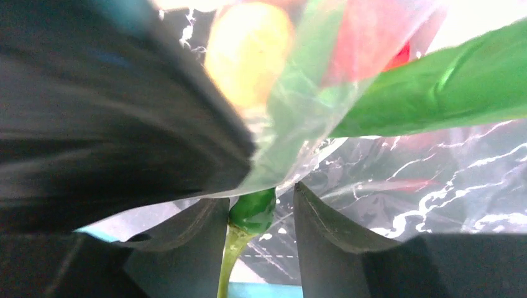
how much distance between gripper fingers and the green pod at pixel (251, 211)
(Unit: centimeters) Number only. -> 2.3
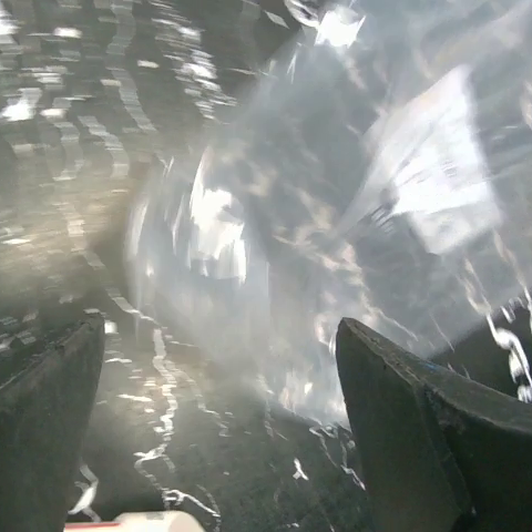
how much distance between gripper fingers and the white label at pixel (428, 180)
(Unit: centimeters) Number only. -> 29.6
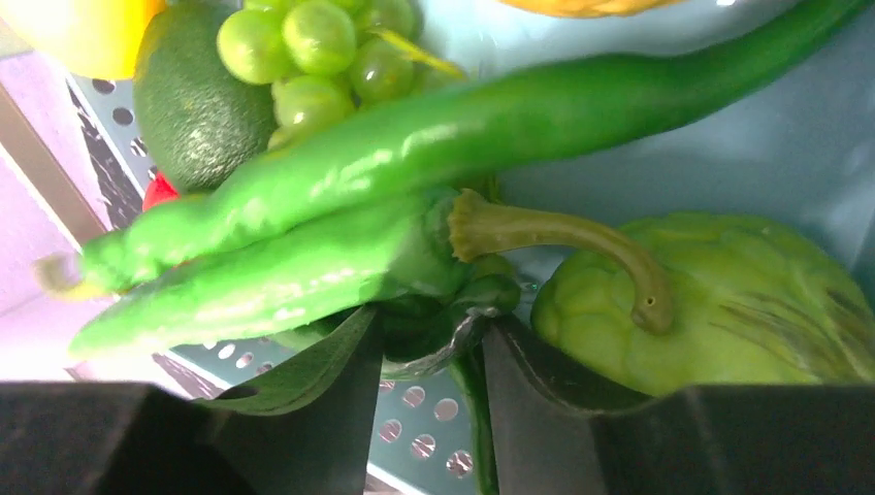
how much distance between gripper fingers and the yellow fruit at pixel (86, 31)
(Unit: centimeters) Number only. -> 15.2
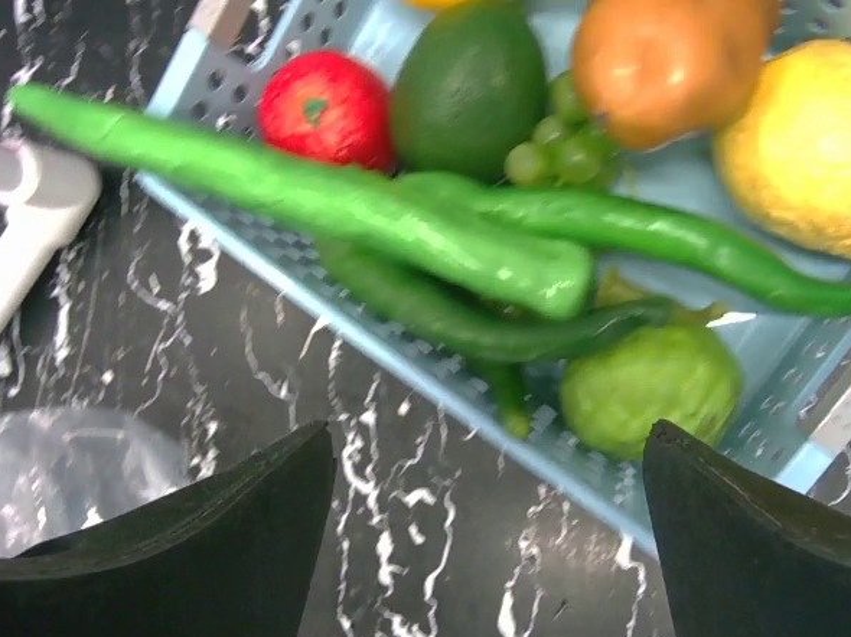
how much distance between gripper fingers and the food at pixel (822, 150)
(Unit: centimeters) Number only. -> 16.4
